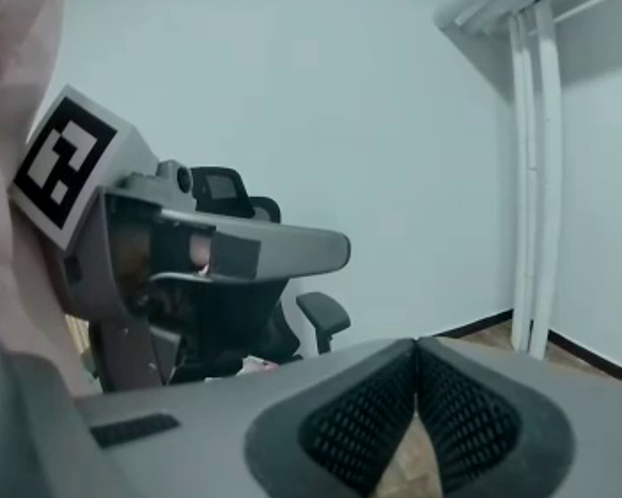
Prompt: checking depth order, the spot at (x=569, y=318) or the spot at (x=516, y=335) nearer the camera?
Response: spot at (x=569, y=318)

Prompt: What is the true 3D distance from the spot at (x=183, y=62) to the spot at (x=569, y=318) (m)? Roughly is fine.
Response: 2.38

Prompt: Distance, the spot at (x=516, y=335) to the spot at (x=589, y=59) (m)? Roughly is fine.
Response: 1.58

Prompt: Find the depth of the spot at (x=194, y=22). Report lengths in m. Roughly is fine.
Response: 1.07

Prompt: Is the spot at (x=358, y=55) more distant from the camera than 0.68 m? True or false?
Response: true

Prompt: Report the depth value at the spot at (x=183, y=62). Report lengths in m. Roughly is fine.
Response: 1.12

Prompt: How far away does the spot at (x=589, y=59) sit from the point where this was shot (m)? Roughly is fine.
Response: 0.55

